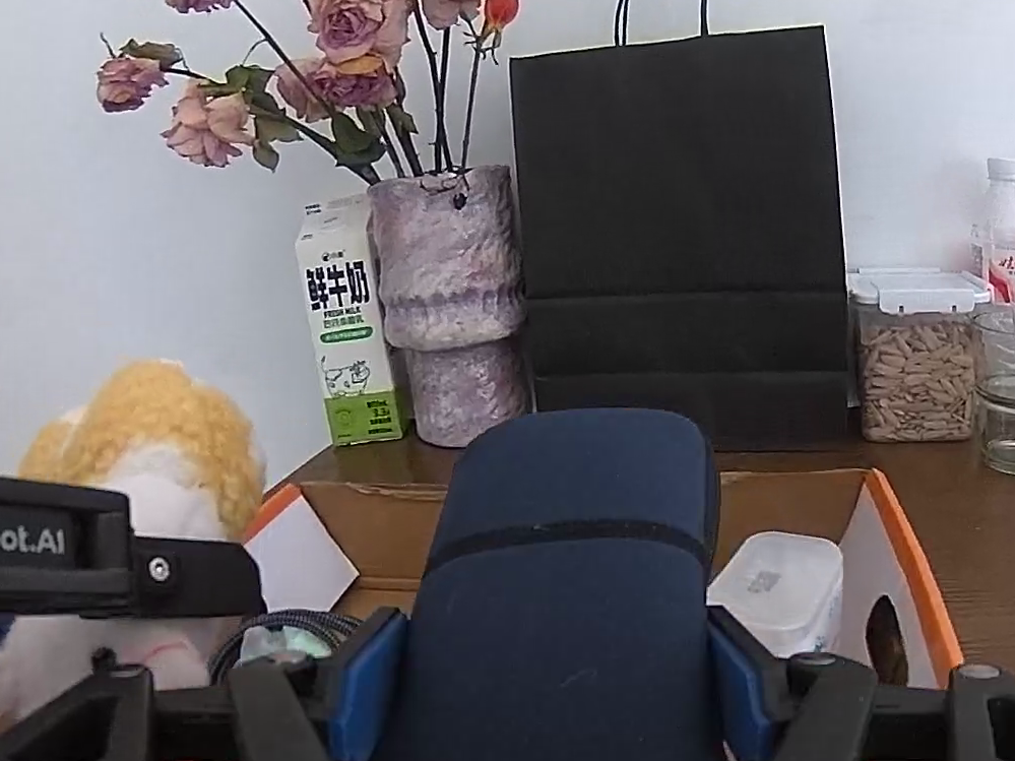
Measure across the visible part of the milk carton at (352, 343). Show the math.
Physical size ≈ 23.0 cm
Edge pixels: (327, 202), (370, 442)
Size in the image = √((370 - 327)² + (442 - 202)²) = 244 px
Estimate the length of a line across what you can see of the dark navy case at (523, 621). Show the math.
Physical size ≈ 5.2 cm
Edge pixels: (409, 622), (705, 620)
Size in the image = √((705 - 409)² + (622 - 620)²) = 296 px
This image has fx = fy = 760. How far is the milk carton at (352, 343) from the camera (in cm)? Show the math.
Depth = focal length · physical size / size in the image = 760 · 23.0 / 244 = 71.6 cm
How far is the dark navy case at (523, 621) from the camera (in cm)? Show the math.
Depth = focal length · physical size / size in the image = 760 · 5.2 / 296 = 13.4 cm
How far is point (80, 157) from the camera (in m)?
0.806
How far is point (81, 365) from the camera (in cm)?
92.9
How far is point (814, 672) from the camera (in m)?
0.092
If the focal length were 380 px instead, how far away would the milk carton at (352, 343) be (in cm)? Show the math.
Depth = focal length · physical size / size in the image = 380 · 23.0 / 244 = 35.8 cm
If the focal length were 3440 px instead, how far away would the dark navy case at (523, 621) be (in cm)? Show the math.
Depth = focal length · physical size / size in the image = 3440 · 5.2 / 296 = 60.4 cm
